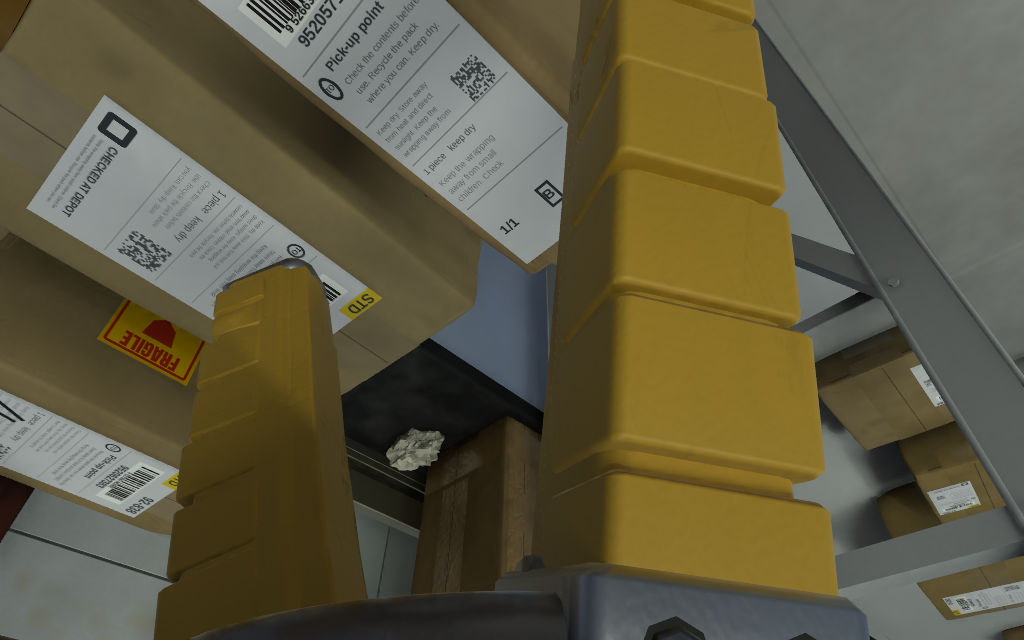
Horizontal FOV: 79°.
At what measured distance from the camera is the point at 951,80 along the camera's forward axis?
46.91 inches

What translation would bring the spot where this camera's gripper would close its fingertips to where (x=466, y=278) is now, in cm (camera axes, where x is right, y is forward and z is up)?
(-2.7, 17.2, 0.2)

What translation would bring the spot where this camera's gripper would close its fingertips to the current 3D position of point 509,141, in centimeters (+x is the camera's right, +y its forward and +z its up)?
(-0.4, 0.7, 2.3)

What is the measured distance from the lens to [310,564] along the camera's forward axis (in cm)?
8.7

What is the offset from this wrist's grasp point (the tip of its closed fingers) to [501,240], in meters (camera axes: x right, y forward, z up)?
(-0.007, 0.027, 0.003)

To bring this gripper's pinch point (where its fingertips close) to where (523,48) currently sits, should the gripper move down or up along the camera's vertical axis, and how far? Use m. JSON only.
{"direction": "up", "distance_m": 0.040}

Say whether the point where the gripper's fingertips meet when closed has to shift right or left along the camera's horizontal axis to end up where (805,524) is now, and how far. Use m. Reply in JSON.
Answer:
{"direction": "right", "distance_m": 0.017}

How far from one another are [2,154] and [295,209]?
4.59 inches

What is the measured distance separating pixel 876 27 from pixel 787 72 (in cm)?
53.5

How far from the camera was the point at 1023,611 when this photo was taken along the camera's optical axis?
105.1 cm

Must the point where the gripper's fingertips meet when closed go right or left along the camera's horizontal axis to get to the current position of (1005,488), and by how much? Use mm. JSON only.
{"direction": "right", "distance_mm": 301}

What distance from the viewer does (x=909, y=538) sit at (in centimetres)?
40.7

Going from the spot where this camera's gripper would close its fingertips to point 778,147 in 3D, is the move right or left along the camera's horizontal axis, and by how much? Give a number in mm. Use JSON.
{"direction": "right", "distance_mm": 22}

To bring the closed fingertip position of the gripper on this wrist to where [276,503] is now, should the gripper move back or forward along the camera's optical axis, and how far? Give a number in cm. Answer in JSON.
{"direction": "back", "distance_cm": 4.5}

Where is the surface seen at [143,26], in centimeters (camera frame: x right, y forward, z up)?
(-13.3, 22.2, 10.6)

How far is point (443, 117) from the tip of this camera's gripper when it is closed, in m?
0.03

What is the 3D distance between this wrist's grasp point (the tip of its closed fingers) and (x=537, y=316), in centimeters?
81.2

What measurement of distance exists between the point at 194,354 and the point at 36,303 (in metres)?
0.08

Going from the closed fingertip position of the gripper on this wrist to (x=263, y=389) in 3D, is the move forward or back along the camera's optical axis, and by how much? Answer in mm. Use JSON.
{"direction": "back", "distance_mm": 26}

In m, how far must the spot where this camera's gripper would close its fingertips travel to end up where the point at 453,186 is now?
0.03
